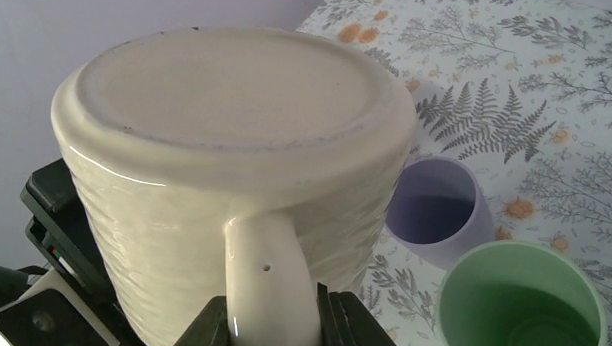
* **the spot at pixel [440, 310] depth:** 0.274 m
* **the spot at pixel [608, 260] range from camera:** 0.352 m
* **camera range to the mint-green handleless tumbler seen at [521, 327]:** 0.347 m
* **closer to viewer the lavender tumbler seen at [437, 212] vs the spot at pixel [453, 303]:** the spot at pixel [453, 303]
